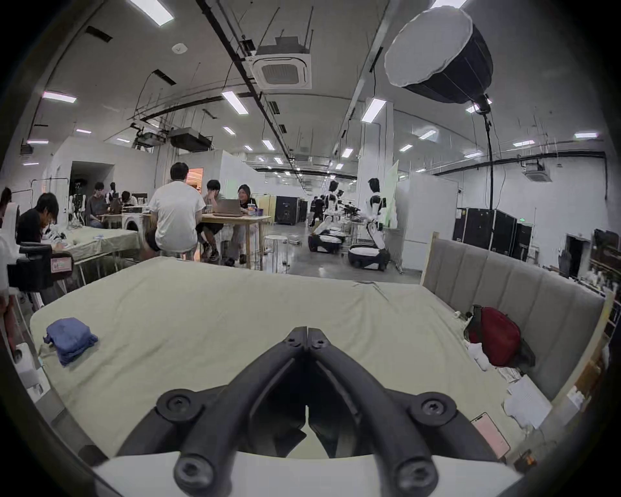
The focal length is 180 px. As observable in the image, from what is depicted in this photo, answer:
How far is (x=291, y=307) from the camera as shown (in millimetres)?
756

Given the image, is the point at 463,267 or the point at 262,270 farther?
the point at 262,270

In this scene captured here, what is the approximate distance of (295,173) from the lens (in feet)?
25.502

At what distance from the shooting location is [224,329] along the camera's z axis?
53.8 cm

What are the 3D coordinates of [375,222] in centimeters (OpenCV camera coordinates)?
(109.4, -43.6, 294.9)

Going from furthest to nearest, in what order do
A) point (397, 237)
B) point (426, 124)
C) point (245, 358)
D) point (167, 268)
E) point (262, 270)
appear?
point (426, 124) > point (397, 237) > point (262, 270) > point (167, 268) > point (245, 358)

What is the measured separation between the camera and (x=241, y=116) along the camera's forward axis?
5560 mm

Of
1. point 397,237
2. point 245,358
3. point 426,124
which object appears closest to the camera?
point 245,358

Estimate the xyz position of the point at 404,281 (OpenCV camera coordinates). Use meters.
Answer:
(1.419, 0.500, 2.513)

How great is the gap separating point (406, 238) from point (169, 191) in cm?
334.9

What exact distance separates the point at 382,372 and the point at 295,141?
29.626 ft

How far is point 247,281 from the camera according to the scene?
964 millimetres

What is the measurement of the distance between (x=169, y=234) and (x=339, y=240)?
3113mm

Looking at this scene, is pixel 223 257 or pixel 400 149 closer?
pixel 223 257

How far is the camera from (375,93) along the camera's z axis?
422.8cm

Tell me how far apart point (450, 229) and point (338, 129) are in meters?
6.095

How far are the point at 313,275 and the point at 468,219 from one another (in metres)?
3.815

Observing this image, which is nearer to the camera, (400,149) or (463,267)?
(463,267)

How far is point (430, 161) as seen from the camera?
6.087 m

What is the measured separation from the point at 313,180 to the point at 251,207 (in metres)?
6.155

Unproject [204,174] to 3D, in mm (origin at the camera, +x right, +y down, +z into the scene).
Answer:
(-4116, -2873, 6004)

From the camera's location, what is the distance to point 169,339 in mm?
417

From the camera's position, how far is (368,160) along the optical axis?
539.0 cm
